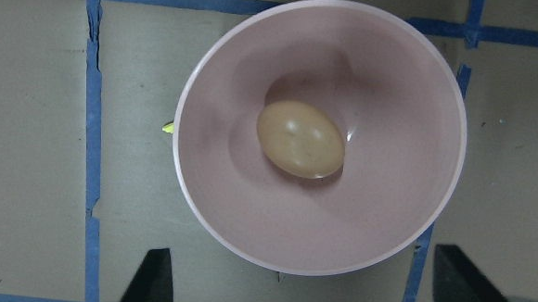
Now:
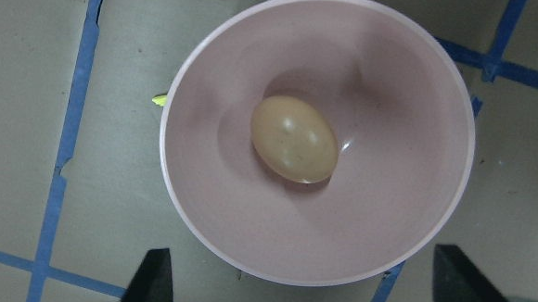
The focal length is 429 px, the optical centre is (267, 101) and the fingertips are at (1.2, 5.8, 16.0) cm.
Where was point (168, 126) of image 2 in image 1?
[180, 150]
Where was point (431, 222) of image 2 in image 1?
[442, 191]
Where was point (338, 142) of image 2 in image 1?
[341, 133]
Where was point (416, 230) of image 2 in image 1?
[430, 201]
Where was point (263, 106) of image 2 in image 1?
[266, 113]
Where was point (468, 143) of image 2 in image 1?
[459, 110]
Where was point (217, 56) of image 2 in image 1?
[213, 76]
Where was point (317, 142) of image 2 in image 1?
[322, 137]
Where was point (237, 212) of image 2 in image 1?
[261, 217]
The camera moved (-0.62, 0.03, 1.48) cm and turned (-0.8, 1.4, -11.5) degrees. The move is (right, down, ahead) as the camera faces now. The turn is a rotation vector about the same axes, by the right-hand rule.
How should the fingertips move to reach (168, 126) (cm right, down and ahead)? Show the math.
Same point in image 1: (180, 150)
Lens distortion: small
With the camera's turn undone = (180, 150) rotated by (0.8, -1.4, 11.5) degrees = (162, 125)
Shift in x = 162 − 168 = -6 px, too small to triangulate
Depth ≈ 20.0 cm
Right of the camera = (x − centre x) × depth / focal length = (168 − 267) × 20.0 / 429 = -4.6 cm
Down from the camera = (y − centre y) × depth / focal length = (126 − 101) × 20.0 / 429 = 1.2 cm
Offset = (right, down, depth) − fingertips = (-4.6, 1.2, 20.0) − (1.2, 5.8, 16.0) = (-5.8, -4.6, 4.0) cm
Between the fingers? no
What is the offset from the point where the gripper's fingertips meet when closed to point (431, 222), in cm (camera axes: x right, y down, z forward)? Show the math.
Same point in image 1: (442, 191)
Lens distortion: small
With the camera's turn undone = (442, 191) rotated by (0.8, -1.4, 11.5) degrees = (409, 216)
Shift in x = 409 − 431 = -22 px
Pixels from centre = 409 − 267 = 142 px
Depth = (focal length × move right − pixels from centre × move ahead) / shift = (429 × (-0.62) − 142 × 1.48) / (-22) = (-265.98 − 210.16) / (-22) = -476.14 / (-22) = 21.6 cm
Right of the camera = (x − centre x) × depth / focal length = (431 − 267) × 21.6 / 429 = 8.3 cm
Down from the camera = (y − centre y) × depth / focal length = (222 − 101) × 21.6 / 429 = 6.1 cm
Offset = (right, down, depth) − fingertips = (8.3, 6.1, 21.6) − (1.2, 5.8, 16.0) = (7.1, 0.3, 5.6) cm
Between the fingers? no
